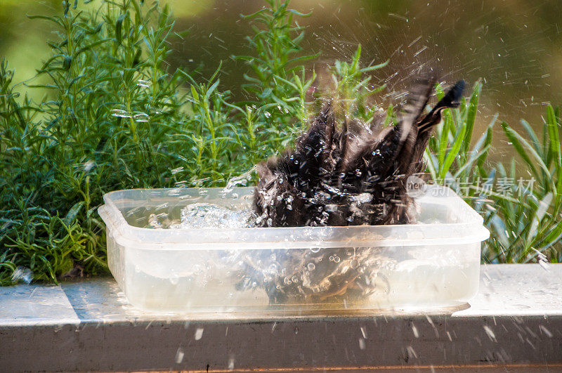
est. length of the rectangular plastic tub @ (290, 258)	25.4 centimetres
the wet dark bird @ (339, 199) width, estimated	11.0 centimetres
measured distance the wet dark bird @ (339, 199) to the rectangular plastic tub @ (290, 258)	5.9 centimetres
